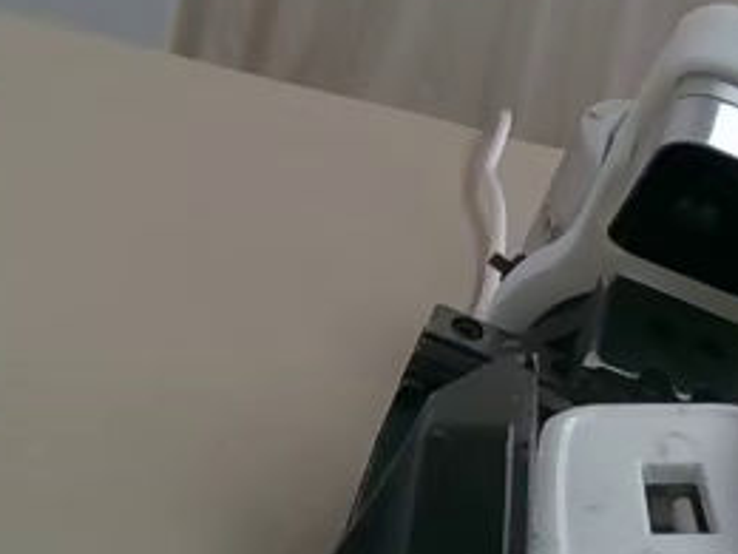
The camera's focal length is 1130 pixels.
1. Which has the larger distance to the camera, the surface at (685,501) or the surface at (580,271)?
The surface at (580,271).
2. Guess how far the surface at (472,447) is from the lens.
80 mm.
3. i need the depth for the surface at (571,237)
211 mm.
